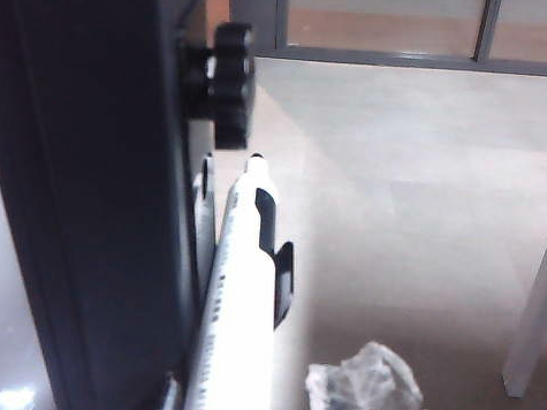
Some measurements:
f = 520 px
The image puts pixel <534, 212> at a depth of 1.65 m.
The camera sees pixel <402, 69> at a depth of 2.68 m.
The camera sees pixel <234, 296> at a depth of 0.10 m.
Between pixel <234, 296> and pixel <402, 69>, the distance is 2.76 m.
